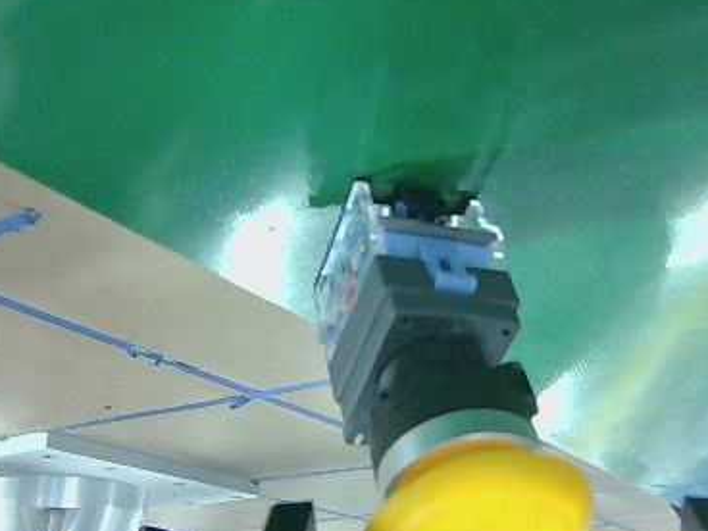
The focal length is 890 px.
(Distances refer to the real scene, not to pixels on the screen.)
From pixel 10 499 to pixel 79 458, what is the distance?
99 millimetres

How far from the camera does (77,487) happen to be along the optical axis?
30.40 inches

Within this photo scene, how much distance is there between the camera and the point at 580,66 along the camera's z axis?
14.3 centimetres

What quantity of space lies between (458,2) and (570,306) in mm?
127

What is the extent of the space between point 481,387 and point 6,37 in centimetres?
9.9

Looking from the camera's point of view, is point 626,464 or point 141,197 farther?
point 626,464

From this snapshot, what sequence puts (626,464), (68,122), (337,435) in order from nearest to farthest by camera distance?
(68,122) < (626,464) < (337,435)

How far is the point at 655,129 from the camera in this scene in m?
0.160

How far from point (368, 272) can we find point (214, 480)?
68.6cm

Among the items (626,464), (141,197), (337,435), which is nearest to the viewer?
(141,197)

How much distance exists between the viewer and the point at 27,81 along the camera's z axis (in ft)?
0.489

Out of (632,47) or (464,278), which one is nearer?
(632,47)

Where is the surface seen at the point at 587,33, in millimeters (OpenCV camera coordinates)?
(36, -36, 135)

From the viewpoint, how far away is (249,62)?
0.472ft

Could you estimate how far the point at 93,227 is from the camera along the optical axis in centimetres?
36.4

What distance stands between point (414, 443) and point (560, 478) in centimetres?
2.7

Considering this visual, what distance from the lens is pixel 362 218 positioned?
177mm

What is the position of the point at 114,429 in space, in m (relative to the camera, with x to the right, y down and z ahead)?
(-0.175, 0.120, 0.677)

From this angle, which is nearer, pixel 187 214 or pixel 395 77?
pixel 395 77

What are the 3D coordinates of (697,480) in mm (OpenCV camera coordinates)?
(179, 112, 459)

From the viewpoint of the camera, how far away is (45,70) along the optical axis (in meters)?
0.146

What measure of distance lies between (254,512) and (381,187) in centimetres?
89.8

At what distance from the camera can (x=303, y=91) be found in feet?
0.495
